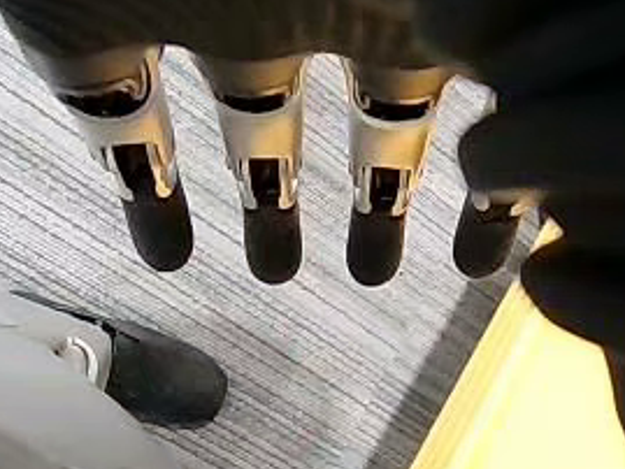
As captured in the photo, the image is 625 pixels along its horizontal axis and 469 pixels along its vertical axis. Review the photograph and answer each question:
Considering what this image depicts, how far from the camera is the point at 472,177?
6.7 centimetres

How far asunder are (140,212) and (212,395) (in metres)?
0.413

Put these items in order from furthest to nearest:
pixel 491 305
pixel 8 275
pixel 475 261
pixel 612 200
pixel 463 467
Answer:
pixel 491 305, pixel 8 275, pixel 463 467, pixel 475 261, pixel 612 200

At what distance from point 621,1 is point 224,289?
0.557 metres

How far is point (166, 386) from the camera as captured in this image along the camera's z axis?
1.769 ft

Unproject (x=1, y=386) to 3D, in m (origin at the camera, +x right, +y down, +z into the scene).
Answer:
(-0.087, 0.043, 0.197)

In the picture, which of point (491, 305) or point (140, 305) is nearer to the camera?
point (140, 305)

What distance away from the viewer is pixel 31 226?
56.1 cm

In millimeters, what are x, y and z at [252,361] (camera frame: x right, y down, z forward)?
(-52, 107, 589)

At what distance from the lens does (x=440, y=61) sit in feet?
0.224

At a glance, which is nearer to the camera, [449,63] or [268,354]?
[449,63]

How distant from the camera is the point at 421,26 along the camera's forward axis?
6.4 cm

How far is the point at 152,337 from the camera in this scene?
0.560m

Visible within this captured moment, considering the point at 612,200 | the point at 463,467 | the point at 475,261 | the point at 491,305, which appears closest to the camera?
the point at 612,200

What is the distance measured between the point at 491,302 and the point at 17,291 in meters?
0.410

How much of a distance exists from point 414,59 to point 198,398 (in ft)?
1.577

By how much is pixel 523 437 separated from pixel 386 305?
0.234 meters

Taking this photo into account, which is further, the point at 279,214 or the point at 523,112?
the point at 279,214

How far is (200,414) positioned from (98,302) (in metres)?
0.119

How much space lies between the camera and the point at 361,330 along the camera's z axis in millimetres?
622

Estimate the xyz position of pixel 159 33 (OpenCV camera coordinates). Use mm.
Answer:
(-20, -26, 101)

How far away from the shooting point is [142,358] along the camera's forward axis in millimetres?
535

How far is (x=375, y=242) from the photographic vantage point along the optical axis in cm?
20.0
